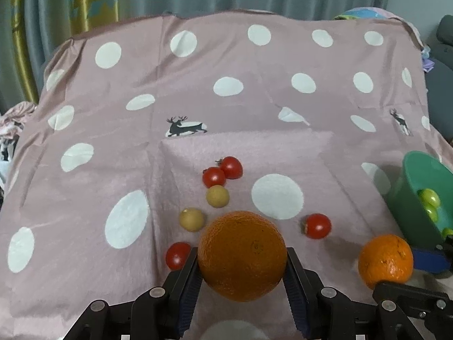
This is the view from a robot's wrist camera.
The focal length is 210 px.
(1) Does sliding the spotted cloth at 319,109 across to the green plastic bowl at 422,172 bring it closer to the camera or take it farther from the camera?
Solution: closer
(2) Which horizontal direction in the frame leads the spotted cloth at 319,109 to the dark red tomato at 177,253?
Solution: left
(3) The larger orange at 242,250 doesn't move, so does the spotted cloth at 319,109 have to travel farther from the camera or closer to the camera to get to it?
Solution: closer
